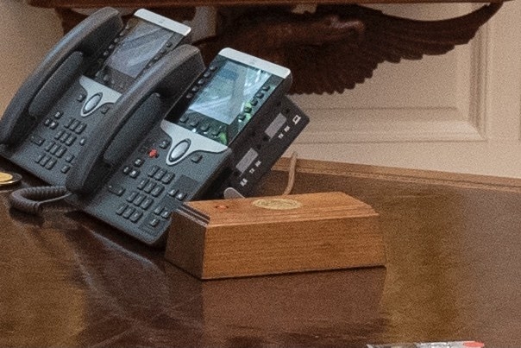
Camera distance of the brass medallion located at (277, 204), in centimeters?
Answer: Approximately 191.8 centimeters
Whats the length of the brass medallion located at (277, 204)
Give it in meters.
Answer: Approximately 0.051 meters
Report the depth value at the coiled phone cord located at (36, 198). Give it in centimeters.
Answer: Approximately 213.9 centimeters
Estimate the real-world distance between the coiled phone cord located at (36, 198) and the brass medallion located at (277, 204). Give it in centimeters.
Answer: Approximately 35.2 centimeters
